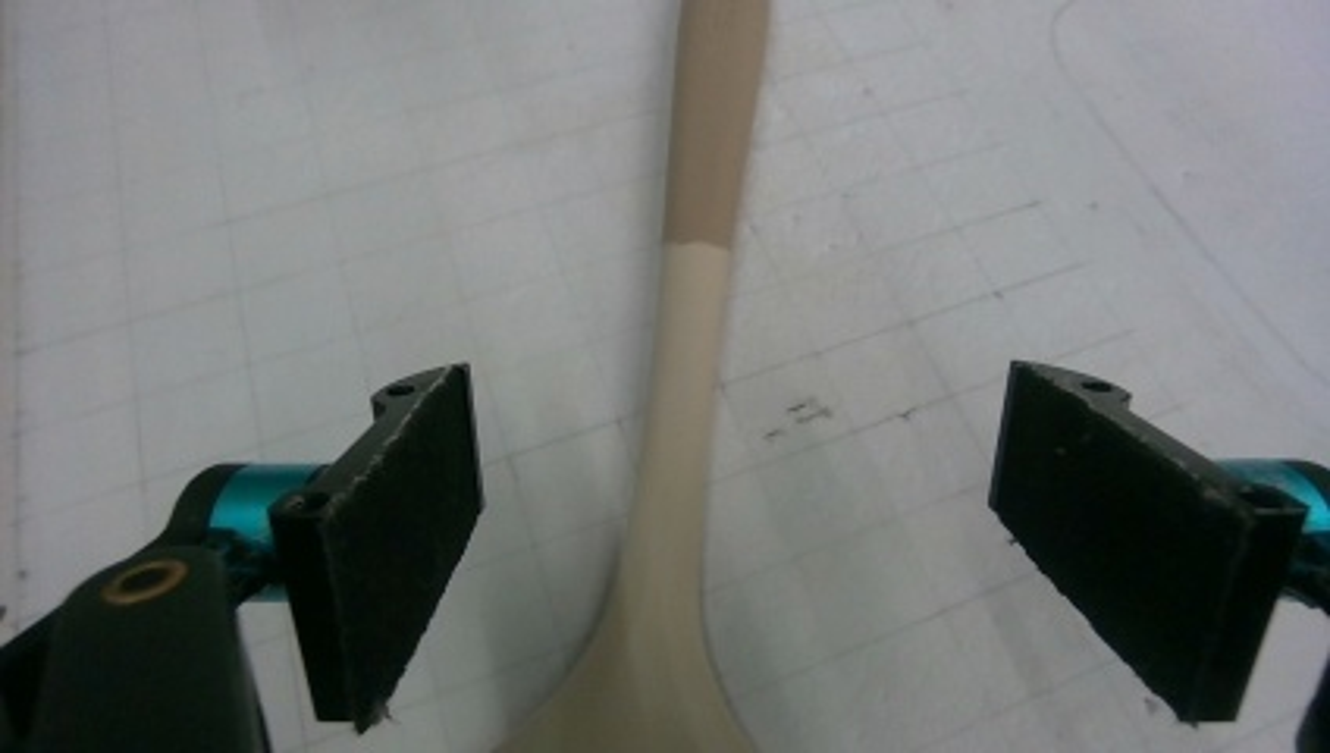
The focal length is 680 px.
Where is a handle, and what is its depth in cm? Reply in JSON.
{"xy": [704, 158], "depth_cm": 17.4}
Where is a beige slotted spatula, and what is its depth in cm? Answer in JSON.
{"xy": [638, 698], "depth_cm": 12.4}
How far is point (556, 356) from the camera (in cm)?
15.1
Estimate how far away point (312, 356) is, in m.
0.149
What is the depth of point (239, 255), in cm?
15.9
